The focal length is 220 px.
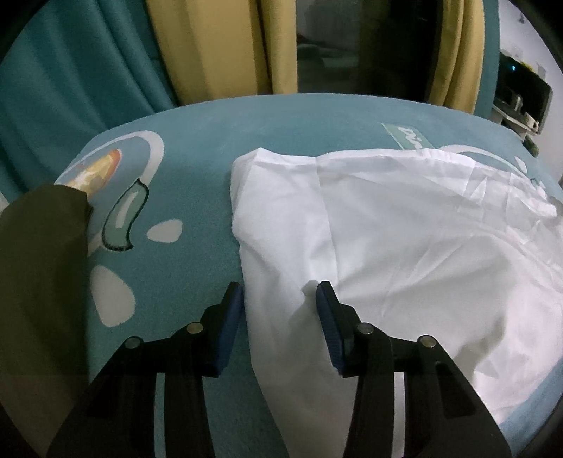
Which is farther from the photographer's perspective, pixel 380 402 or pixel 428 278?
pixel 428 278

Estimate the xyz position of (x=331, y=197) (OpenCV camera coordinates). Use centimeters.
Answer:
(3.8, -2.7, 15.7)

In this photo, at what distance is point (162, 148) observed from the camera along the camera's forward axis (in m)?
0.22

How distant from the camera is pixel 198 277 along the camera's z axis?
12.8 centimetres

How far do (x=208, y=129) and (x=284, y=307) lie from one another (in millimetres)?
233

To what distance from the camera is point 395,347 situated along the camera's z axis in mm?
67

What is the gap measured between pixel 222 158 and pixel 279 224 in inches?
4.18

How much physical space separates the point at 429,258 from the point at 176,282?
0.554 ft

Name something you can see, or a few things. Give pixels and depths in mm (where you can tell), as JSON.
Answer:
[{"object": "white garment", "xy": [405, 226], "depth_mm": 137}, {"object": "dark olive sleeve", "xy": [39, 282]}]

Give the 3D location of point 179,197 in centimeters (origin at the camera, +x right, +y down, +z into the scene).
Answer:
(-8.7, -3.2, 17.1)

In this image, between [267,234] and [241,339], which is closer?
[241,339]

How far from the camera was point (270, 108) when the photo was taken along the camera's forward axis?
0.27m

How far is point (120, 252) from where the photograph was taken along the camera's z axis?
14.0cm

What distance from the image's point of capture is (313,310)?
110mm

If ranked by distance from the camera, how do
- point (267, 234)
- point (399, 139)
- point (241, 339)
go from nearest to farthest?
point (241, 339)
point (267, 234)
point (399, 139)

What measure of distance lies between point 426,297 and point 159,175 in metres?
0.25

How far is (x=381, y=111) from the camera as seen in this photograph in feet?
0.87

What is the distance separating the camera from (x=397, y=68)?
1.982 feet
